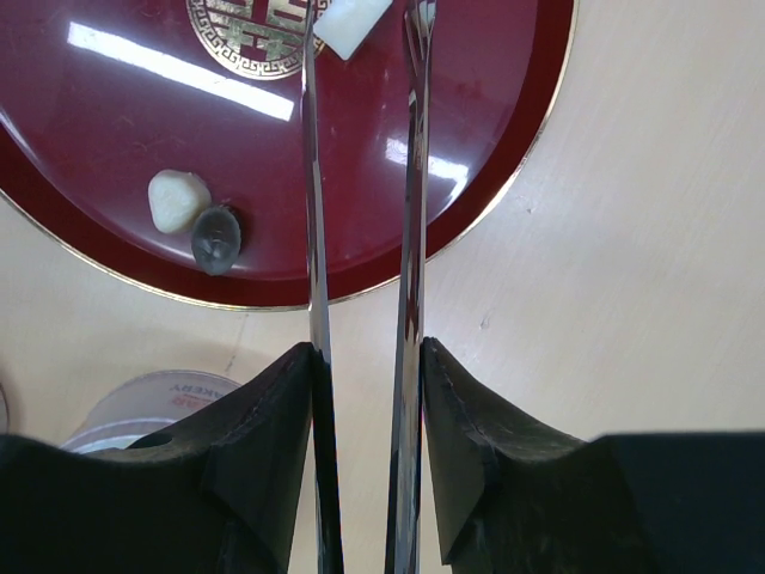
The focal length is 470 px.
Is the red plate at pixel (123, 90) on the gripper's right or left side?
From what I can see, left.
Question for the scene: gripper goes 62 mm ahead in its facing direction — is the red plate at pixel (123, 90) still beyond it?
yes
